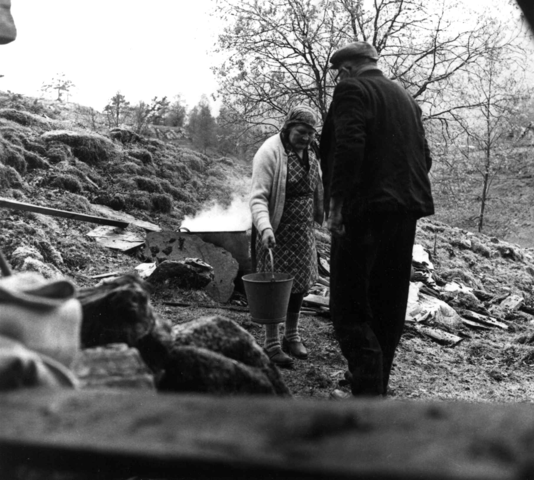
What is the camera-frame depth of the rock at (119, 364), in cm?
133.8
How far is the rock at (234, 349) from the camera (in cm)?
179.9
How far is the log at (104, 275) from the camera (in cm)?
657.0
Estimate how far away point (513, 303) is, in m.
8.32
